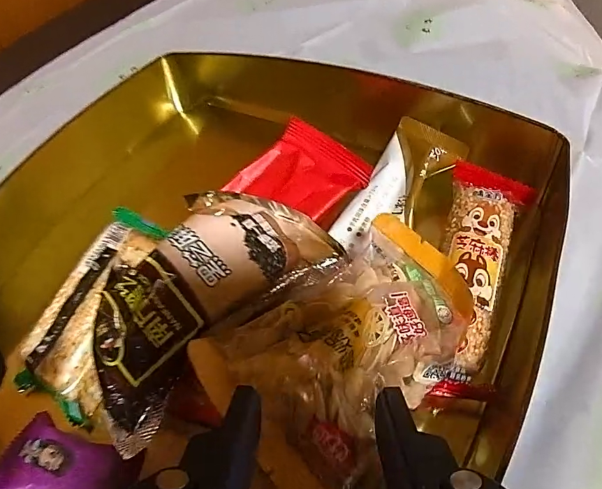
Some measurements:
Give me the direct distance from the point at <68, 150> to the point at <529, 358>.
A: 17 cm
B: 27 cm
B
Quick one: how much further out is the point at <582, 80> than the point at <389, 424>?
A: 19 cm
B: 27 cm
A
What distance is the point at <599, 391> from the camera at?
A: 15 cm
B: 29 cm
A
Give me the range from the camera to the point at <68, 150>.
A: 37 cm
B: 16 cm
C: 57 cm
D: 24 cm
D
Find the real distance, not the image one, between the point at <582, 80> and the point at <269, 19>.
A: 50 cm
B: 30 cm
B
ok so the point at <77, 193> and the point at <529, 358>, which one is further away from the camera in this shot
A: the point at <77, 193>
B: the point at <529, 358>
A
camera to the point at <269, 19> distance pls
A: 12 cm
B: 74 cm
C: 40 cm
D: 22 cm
C
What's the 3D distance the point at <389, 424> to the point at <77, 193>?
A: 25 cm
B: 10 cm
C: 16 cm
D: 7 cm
A
